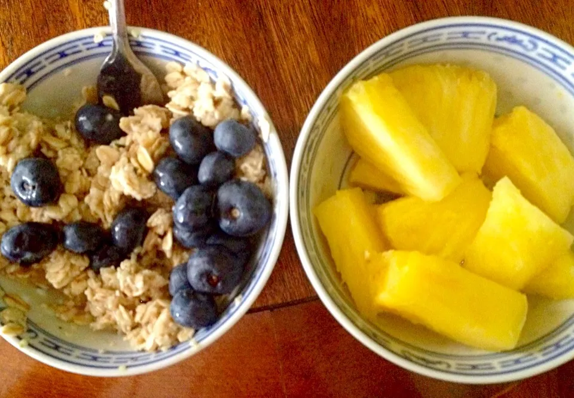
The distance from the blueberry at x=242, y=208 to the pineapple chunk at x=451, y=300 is 0.067m.
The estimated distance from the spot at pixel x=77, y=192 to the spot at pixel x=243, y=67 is 0.069m.
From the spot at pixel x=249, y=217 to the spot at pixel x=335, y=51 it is 0.069m.
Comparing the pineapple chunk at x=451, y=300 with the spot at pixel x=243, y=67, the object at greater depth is the spot at pixel x=243, y=67.
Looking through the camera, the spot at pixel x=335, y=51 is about 0.273m away.
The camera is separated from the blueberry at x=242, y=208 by 0.243m.
